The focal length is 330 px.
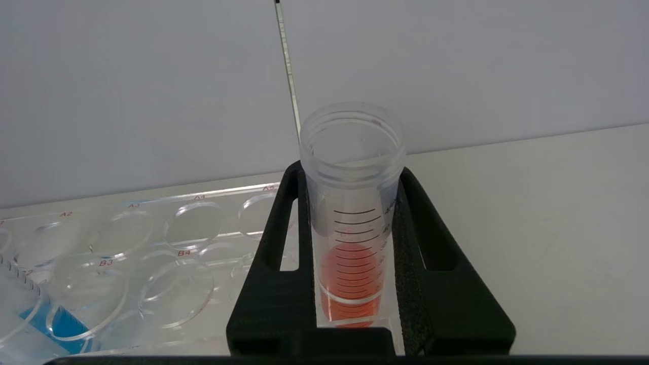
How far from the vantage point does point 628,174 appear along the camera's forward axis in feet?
0.855

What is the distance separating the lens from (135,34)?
21.7 centimetres

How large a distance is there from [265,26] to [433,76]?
0.431 ft

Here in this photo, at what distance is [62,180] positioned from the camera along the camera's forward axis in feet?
0.961

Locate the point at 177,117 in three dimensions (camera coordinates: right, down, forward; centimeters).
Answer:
(-11.4, -5.0, 25.9)

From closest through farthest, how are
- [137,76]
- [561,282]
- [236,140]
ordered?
[561,282] → [137,76] → [236,140]

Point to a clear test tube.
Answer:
[350, 243]

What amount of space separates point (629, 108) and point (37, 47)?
1.546 feet

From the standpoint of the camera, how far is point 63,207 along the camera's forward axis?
29.9 centimetres

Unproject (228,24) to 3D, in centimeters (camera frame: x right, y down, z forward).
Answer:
(-6.2, -10.4, 21.7)

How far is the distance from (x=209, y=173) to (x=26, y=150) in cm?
14.8

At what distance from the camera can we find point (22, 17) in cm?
20.5

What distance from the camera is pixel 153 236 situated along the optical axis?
24.7 cm

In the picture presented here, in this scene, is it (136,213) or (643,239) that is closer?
(643,239)

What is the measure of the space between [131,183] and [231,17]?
180mm

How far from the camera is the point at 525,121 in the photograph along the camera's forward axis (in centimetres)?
28.8

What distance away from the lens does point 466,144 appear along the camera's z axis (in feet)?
0.983

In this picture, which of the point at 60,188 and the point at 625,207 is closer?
the point at 625,207
